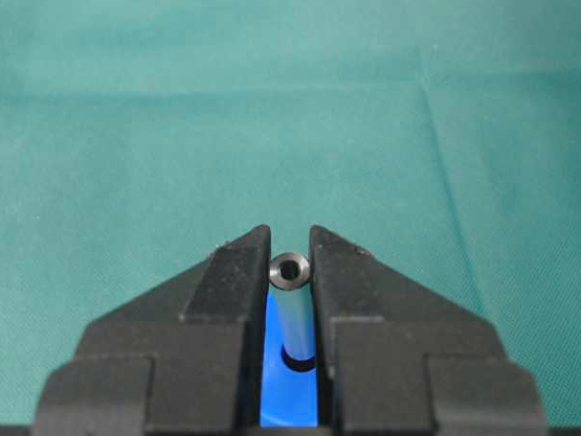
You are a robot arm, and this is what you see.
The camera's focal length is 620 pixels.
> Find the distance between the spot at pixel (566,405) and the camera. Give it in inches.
about 9.6 inches
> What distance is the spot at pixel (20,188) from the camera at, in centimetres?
about 29.2 centimetres
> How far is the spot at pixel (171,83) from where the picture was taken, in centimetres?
about 32.8 centimetres
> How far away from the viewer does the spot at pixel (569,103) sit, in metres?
about 0.328 metres
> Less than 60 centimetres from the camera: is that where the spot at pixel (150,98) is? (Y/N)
Y
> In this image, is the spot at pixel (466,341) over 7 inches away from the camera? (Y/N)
N
